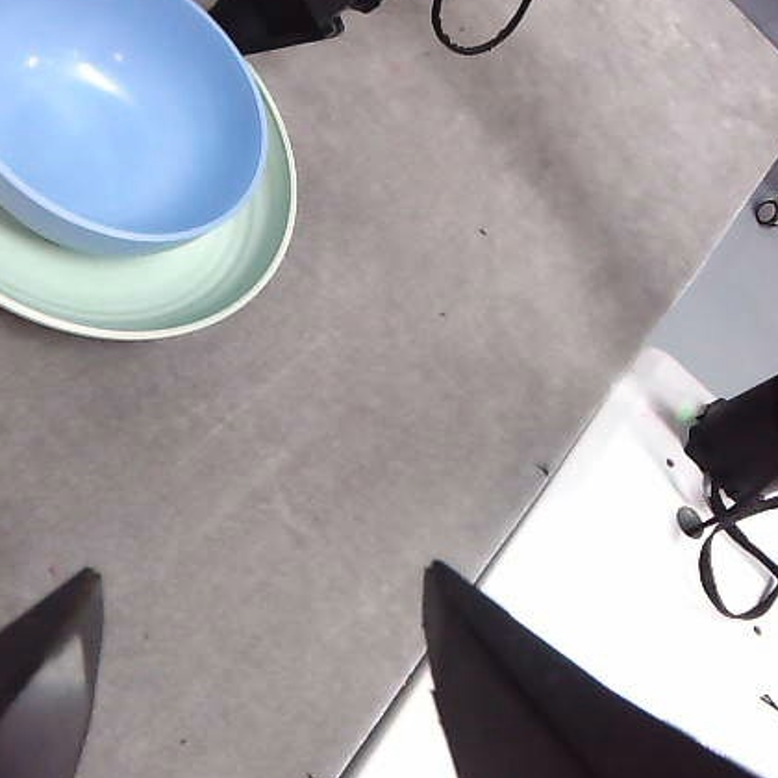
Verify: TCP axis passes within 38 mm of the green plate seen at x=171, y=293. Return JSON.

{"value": false}

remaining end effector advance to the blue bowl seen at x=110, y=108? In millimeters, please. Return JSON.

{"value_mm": 356}

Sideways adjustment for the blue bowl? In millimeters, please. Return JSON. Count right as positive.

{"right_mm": -82}

